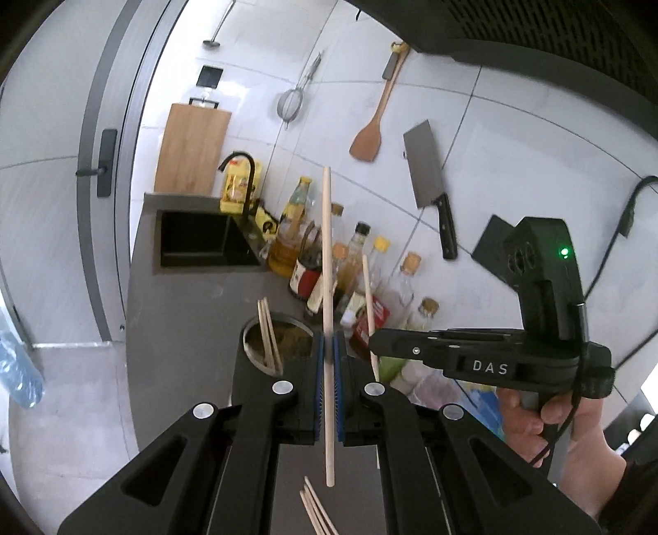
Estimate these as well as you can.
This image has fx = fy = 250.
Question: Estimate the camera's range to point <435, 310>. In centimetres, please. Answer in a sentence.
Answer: In camera coordinates, point <435, 310> has a depth of 43.0 cm.

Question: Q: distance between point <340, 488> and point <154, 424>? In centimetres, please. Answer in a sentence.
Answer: The direct distance between point <340, 488> and point <154, 424> works out to 29.2 cm.

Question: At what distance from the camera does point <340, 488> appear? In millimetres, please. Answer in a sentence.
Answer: Point <340, 488> appears at a camera distance of 280 mm.

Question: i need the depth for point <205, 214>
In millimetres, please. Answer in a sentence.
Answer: The range from the camera to point <205, 214> is 927 mm.

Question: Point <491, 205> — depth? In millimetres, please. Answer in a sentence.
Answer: The range from the camera to point <491, 205> is 369 mm.

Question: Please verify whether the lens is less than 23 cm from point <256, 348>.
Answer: No.

